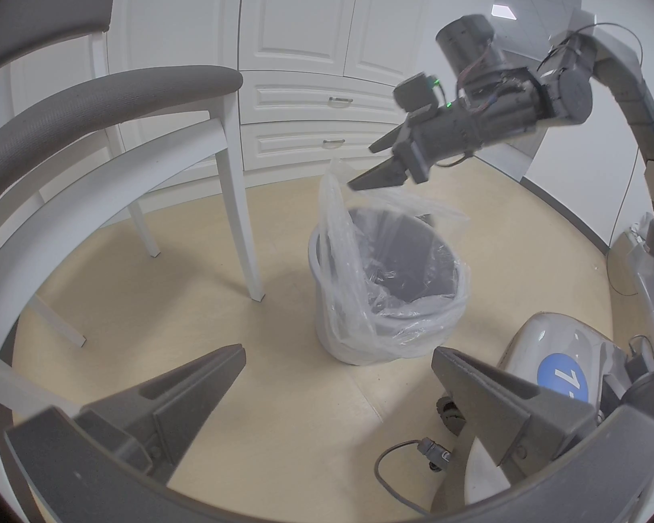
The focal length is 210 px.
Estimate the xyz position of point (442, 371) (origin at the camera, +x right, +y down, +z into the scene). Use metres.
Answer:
(0.051, 0.050, 0.080)

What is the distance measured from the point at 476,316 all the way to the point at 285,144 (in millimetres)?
889

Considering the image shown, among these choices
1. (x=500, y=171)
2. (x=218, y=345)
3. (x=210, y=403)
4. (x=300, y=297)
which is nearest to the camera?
(x=210, y=403)

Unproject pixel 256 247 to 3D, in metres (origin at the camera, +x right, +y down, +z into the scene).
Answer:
(-0.207, -0.041, 0.598)

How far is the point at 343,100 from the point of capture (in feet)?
2.287

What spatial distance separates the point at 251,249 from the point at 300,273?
7.91 inches

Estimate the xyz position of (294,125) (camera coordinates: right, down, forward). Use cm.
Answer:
(-13.0, -52.1, 70.1)

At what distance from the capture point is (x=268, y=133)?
0.679 m

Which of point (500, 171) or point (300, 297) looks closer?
point (300, 297)

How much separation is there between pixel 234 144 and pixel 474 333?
0.649 m

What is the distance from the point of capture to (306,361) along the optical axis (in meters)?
0.397

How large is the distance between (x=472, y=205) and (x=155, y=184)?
49.69 inches

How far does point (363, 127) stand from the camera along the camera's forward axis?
2.763 ft

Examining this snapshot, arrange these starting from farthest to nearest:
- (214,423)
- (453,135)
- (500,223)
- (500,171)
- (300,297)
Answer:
(500,171)
(500,223)
(300,297)
(214,423)
(453,135)

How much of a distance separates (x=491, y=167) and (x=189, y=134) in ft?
8.209

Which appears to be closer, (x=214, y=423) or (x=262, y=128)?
(x=214, y=423)

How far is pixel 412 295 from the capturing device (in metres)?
0.384

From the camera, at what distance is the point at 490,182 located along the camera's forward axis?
1313 millimetres

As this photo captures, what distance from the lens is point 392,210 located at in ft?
1.151

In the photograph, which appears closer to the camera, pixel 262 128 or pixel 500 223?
pixel 262 128

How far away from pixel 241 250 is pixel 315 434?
351 millimetres

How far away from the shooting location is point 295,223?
68.3 centimetres

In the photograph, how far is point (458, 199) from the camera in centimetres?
97.1
